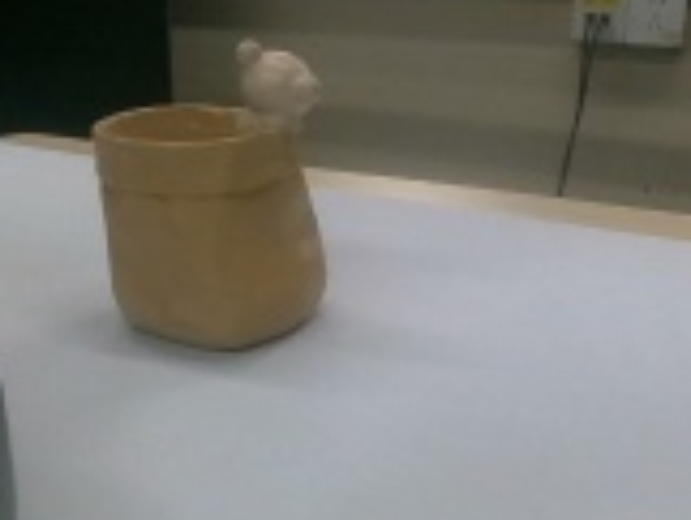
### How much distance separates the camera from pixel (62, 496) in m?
0.268

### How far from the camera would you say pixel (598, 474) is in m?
0.265

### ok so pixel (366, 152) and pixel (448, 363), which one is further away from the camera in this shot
pixel (366, 152)

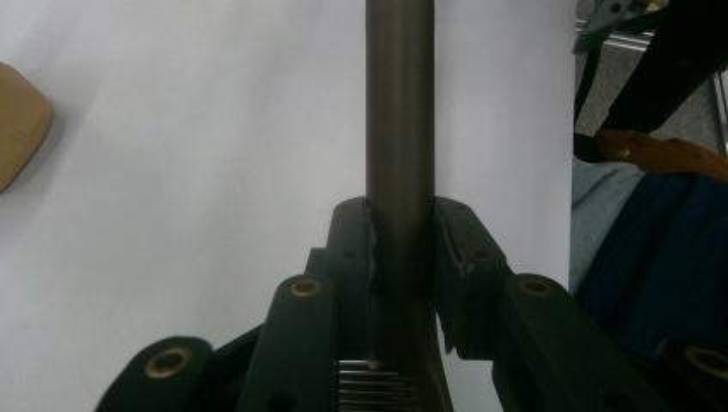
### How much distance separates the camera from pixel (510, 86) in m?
0.246

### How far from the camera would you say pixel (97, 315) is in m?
0.183

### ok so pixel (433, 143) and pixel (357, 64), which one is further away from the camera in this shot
pixel (357, 64)

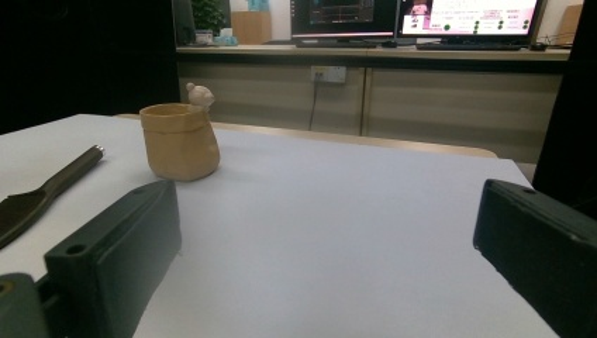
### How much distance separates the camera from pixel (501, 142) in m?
1.382

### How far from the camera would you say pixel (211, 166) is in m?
0.365

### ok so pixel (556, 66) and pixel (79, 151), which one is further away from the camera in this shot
pixel (556, 66)

